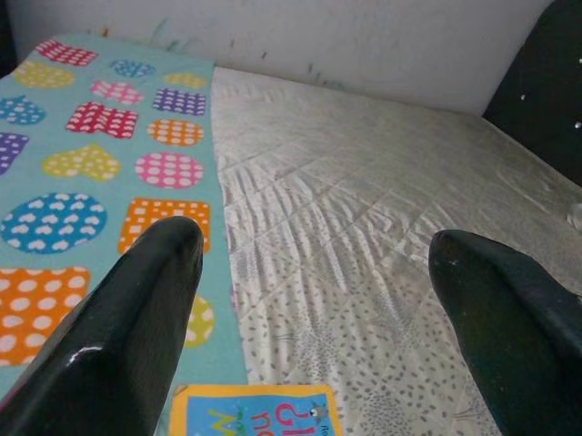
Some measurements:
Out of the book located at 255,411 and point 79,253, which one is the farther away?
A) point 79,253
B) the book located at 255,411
A)

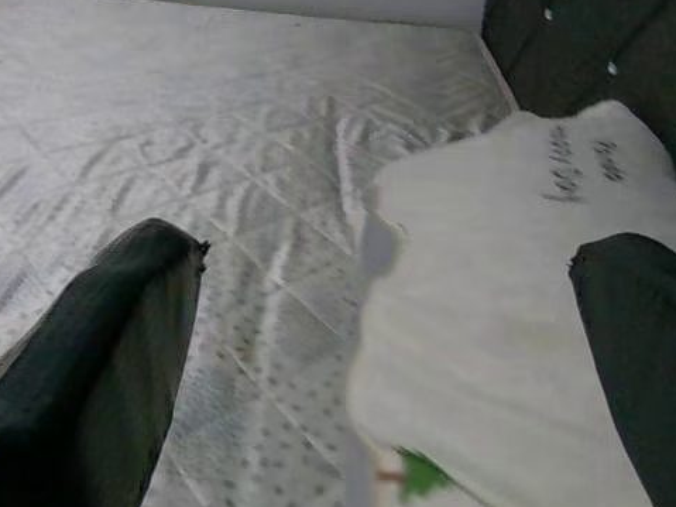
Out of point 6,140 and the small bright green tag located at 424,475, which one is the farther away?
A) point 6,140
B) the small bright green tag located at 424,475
A)

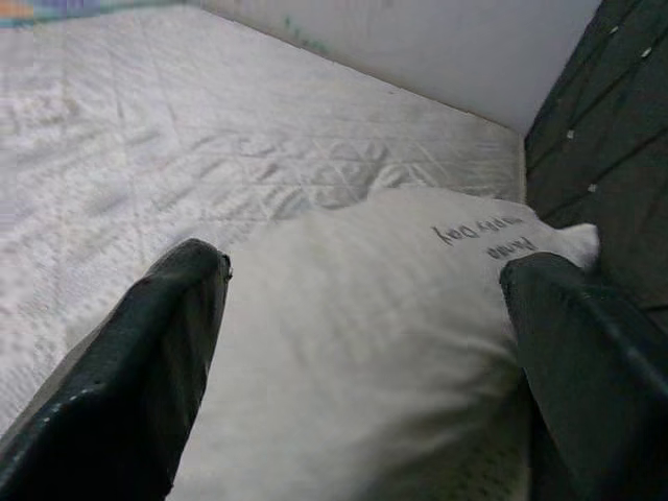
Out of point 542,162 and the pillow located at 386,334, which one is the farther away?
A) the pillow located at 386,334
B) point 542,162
B)

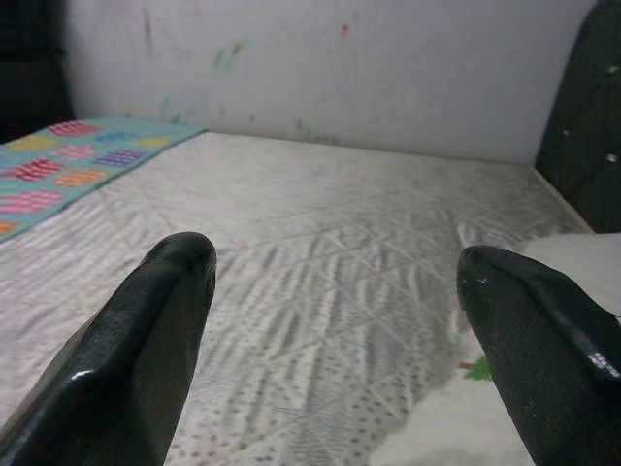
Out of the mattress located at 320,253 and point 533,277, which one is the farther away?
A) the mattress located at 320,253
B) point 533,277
A)

